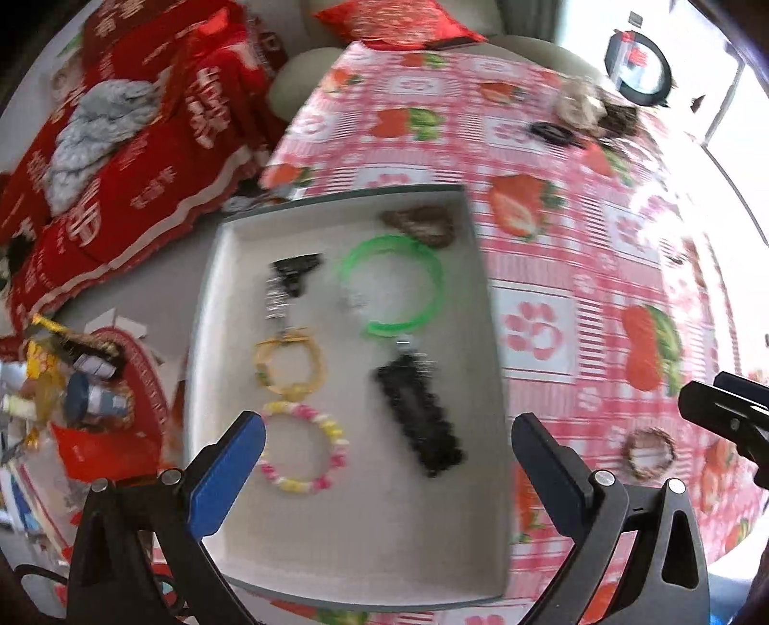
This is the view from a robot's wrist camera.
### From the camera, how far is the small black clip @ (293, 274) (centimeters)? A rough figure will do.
22

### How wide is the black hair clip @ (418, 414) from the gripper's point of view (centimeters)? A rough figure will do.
3

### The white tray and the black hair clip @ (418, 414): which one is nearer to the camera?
black hair clip

